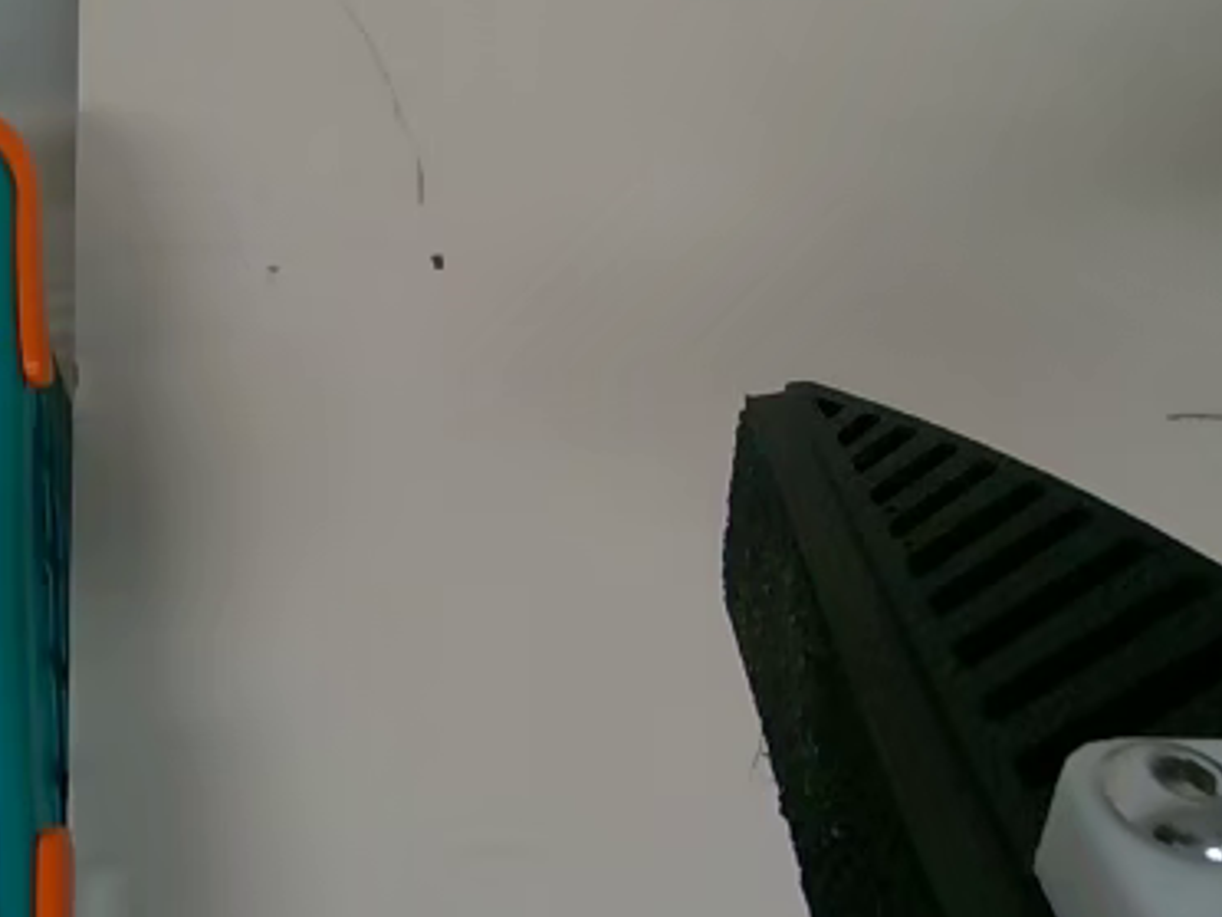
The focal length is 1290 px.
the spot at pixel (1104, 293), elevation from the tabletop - 0 in
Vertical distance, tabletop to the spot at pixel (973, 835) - 12 in
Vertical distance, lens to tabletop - 15 in
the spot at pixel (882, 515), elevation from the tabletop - 11 in
